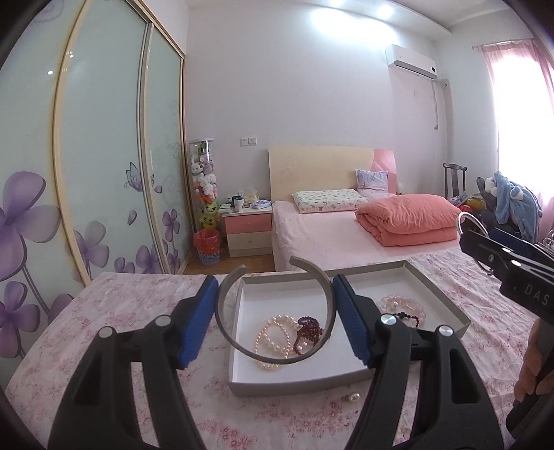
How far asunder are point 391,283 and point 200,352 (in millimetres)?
347

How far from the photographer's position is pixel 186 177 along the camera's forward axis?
6.813 feet

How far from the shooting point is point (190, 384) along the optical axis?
0.184 meters

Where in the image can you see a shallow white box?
(297,378)

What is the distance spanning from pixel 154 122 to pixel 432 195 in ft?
7.139

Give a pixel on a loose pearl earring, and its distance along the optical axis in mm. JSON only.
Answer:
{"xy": [353, 398], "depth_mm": 159}

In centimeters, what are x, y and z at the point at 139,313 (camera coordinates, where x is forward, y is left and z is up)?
(29.8, 24.4, -15.6)

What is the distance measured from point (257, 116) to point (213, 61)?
864mm

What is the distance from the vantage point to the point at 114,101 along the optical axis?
0.803 meters

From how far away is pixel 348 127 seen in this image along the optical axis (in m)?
2.085

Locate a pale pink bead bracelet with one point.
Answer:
(402, 306)

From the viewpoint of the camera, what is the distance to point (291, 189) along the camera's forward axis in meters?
2.166

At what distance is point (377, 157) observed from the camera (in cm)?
213.4

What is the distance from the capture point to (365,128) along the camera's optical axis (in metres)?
2.098

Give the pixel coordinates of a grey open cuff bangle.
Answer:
(242, 348)

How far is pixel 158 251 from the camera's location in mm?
1425

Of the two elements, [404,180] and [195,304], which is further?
[404,180]

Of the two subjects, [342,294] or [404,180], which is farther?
[404,180]

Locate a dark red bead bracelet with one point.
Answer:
(307,332)

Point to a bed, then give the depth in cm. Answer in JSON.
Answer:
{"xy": [346, 239], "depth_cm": 129.3}

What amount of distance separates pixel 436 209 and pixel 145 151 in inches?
77.74

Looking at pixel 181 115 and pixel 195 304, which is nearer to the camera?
pixel 195 304

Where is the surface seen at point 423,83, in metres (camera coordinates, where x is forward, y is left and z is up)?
(1.905, -2.040, 1.979)
